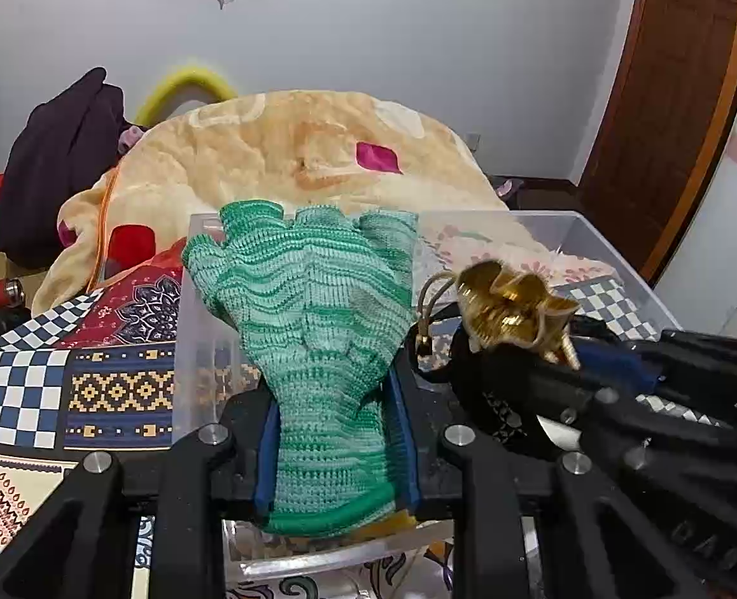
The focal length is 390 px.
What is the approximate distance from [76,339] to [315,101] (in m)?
0.605

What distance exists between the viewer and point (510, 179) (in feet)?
4.839

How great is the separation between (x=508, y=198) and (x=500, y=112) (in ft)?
1.855

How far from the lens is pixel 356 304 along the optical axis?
0.108 m

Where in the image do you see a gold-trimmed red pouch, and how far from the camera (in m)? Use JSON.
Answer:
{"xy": [512, 297], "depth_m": 0.120}

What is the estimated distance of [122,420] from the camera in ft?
0.561

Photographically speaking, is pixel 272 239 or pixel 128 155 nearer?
pixel 272 239

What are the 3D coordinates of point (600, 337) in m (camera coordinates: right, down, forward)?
(0.142, 0.026, 0.209)

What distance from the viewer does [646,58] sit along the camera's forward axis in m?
1.373

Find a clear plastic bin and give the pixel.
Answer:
[609,256]

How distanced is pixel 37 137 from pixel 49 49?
2.583 feet

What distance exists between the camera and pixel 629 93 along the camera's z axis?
1562 mm

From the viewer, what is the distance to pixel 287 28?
3.682 ft

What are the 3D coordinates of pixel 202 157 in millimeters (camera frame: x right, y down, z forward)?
(-279, -237, 587)

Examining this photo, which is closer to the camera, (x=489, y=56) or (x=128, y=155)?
(x=128, y=155)

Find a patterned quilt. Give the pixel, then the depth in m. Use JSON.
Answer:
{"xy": [86, 361], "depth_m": 0.188}

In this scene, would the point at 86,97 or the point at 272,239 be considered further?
the point at 86,97

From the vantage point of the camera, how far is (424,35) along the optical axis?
129.4cm

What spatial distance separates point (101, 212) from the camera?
1.536 ft

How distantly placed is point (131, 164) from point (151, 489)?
0.660m

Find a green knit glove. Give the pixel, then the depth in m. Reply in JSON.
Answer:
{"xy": [315, 310], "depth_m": 0.101}
